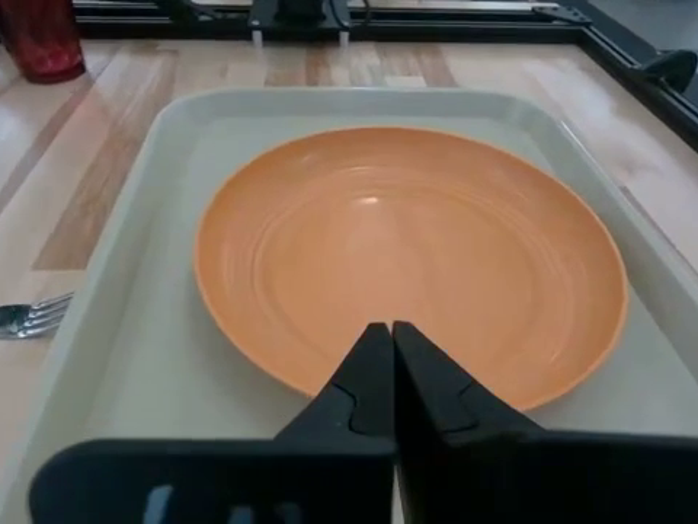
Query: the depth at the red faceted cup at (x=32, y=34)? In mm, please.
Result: roughly 459mm
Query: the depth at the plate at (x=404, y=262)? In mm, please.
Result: roughly 310mm
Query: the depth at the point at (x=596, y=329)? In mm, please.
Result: roughly 249mm
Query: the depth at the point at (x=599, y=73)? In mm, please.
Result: roughly 555mm
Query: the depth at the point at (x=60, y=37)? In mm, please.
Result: roughly 476mm
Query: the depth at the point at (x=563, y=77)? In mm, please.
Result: roughly 542mm
